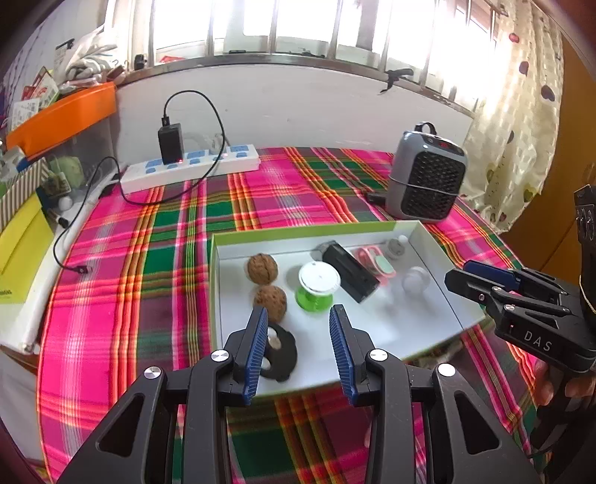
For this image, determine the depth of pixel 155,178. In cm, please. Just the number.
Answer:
31.5
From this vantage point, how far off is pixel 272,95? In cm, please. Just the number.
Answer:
42.4
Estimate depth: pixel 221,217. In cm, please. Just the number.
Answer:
27.5
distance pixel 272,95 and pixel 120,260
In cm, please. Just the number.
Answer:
44.7
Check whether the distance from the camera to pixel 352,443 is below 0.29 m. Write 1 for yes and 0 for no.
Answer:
1
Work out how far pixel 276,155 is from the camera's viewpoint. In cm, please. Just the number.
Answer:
43.8
